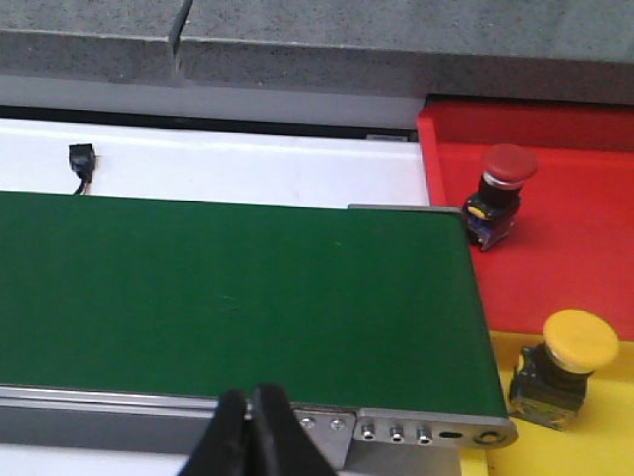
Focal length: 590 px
- Tell me the width of the red cap in the real world. Measure in inches. Use a full sentence.
- A gripper closing on the red cap needs an opening of about 1.4 inches.
